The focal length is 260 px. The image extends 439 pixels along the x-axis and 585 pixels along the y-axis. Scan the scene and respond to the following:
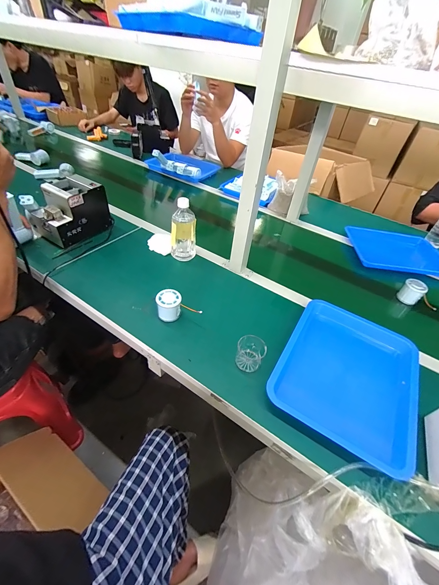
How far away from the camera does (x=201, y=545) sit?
2.651ft

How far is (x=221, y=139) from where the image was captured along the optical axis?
136.4 centimetres

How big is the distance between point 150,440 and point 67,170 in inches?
43.71

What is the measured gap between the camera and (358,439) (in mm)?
478

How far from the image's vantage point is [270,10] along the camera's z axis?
0.429 meters

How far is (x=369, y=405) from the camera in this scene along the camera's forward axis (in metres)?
0.530

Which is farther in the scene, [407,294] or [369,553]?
[407,294]

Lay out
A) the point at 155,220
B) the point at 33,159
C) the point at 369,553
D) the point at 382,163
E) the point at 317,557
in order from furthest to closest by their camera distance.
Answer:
the point at 382,163 → the point at 155,220 → the point at 33,159 → the point at 317,557 → the point at 369,553

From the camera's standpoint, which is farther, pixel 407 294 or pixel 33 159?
pixel 33 159

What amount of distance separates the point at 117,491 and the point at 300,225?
102.3cm

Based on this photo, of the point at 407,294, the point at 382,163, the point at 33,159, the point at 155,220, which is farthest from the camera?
the point at 382,163

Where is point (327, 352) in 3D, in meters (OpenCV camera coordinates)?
(0.258, 0.144, 0.621)

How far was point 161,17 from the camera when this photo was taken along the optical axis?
55.6 cm

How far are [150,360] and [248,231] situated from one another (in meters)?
0.406

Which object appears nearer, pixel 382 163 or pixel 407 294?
pixel 407 294

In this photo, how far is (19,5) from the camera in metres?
1.068

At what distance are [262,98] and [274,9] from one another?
0.384 ft

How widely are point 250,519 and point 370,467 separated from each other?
14.95 inches

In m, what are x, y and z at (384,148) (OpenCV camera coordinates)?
(1.380, -1.205, 2.186)

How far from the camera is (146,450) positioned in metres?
0.651

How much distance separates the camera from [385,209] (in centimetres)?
239.1

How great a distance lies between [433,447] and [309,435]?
0.209 meters

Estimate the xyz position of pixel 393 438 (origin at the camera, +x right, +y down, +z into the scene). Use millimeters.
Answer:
(318, 267, 477)
